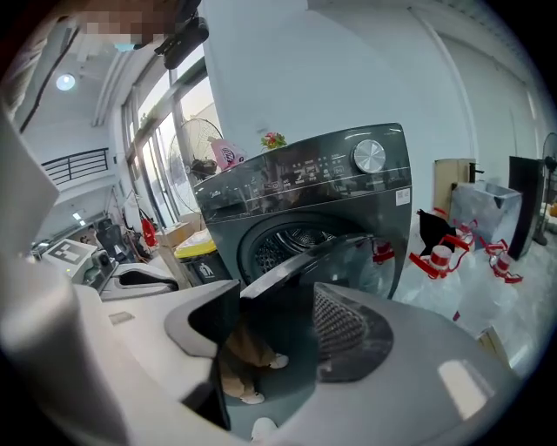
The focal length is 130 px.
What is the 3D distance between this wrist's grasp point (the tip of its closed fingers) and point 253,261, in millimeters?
316

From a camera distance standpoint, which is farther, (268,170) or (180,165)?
(180,165)

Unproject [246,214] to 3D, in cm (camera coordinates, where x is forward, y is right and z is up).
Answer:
(33.9, -7.5, 1.0)

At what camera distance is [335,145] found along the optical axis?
0.221 m

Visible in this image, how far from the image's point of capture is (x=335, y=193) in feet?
0.820

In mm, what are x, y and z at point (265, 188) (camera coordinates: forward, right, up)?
(296, -22, 69)

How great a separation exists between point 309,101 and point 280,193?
3.156 ft

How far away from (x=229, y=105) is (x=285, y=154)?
1171 mm

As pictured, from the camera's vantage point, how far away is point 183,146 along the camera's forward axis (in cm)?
152.9

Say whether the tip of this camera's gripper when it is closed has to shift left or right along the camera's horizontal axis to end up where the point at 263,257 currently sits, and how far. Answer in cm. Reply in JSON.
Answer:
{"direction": "left", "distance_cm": 3.0}

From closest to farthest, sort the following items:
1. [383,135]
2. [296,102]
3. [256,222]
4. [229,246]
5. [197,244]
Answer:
[383,135] < [256,222] < [229,246] < [197,244] < [296,102]

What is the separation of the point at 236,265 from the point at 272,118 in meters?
1.057

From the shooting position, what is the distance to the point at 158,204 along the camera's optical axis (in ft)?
7.063

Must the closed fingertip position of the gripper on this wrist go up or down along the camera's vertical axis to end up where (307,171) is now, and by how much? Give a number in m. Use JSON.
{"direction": "up", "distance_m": 0.149}

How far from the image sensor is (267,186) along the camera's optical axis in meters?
0.293

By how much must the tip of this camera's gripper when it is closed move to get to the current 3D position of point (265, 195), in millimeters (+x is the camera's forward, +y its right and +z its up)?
(195, -15, 106)

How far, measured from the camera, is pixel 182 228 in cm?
113.5

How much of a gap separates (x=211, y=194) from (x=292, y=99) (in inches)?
38.52

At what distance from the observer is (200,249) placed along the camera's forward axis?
2.235 ft

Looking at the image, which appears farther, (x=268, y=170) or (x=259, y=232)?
(x=259, y=232)

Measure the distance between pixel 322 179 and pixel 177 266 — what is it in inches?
54.27

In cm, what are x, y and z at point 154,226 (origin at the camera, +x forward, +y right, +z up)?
(214.5, -250.7, -15.8)

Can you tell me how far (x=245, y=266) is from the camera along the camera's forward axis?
42.2cm

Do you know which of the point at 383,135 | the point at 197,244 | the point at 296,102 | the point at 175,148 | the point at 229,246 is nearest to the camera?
the point at 383,135

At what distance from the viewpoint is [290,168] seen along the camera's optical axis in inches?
10.35

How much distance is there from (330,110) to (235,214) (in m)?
1.000

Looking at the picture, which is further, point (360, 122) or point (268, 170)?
point (360, 122)
